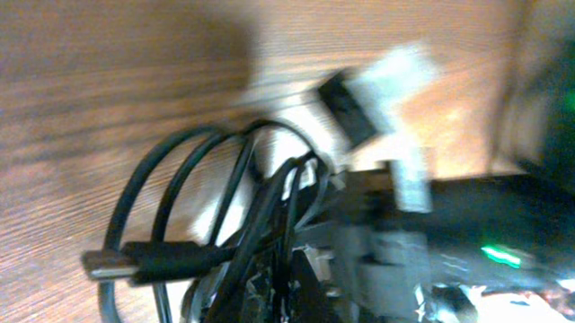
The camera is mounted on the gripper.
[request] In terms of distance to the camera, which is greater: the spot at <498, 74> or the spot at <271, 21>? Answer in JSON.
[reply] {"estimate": "spot at <498, 74>"}
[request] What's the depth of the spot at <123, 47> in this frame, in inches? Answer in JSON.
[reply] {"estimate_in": 5.5}
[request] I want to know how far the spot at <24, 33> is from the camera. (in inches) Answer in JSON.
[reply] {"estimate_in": 4.5}
